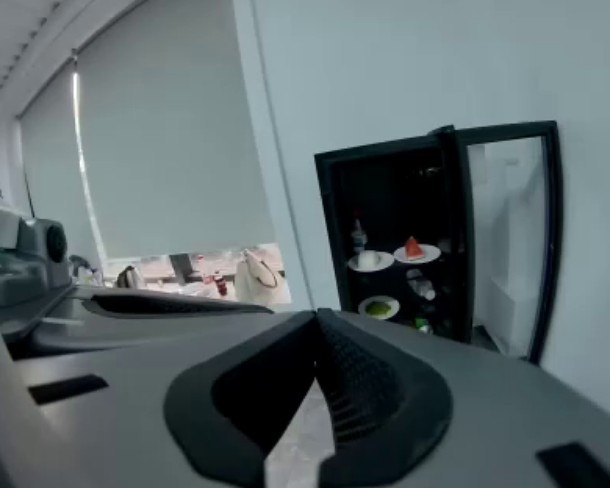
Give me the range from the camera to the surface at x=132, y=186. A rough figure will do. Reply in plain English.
In this image, the depth of the surface at x=132, y=186 is roughly 1408 millimeters.

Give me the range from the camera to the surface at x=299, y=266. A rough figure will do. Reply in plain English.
In this image, the depth of the surface at x=299, y=266 is roughly 1143 millimeters.

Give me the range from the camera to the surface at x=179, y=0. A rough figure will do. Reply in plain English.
In this image, the depth of the surface at x=179, y=0 is roughly 917 millimeters.

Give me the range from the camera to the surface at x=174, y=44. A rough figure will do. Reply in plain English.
In this image, the depth of the surface at x=174, y=44 is roughly 1020 millimeters.

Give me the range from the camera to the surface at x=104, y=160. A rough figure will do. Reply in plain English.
In this image, the depth of the surface at x=104, y=160 is roughly 1419 millimeters.

